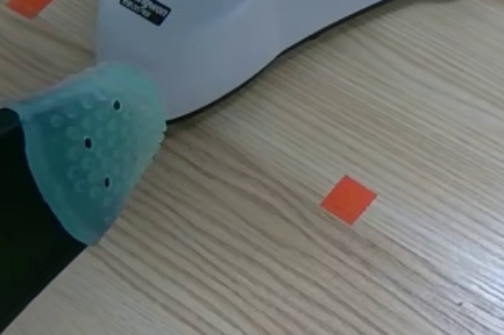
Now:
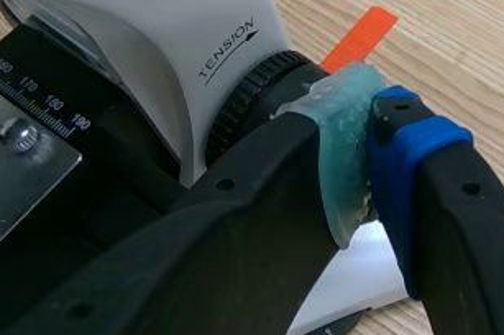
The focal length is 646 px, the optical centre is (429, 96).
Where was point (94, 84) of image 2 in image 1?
out of view
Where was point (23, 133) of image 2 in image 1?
out of view
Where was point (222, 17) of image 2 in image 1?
out of view
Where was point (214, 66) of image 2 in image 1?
out of view
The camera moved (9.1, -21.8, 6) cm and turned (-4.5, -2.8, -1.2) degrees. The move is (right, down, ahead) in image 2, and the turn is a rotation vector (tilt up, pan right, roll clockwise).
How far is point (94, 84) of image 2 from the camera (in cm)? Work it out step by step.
Match in image 1: out of view, so can't triangulate
Depth ≈ 19.1 cm
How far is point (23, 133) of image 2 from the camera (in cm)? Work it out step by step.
Match in image 1: out of view, so can't triangulate
Depth ≈ 16.5 cm
